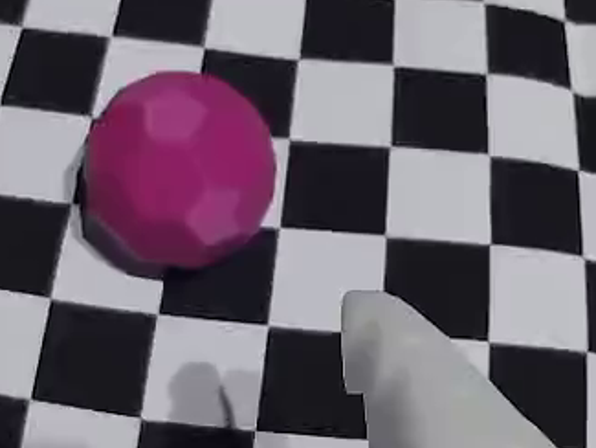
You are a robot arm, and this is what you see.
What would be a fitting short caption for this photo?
Pink faceted ball on a checkered surface

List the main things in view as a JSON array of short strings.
["magenta faceted ball", "black-and-white checkered surface", "grey gripper finger"]

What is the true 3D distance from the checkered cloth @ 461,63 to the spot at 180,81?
about 7 cm

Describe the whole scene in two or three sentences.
A magenta, faceted ball rests on a black-and-white checkered surface in the upper left. A pale grey gripper finger reaches in from the bottom right, and a soft shadow falls on the squares near the bottom.

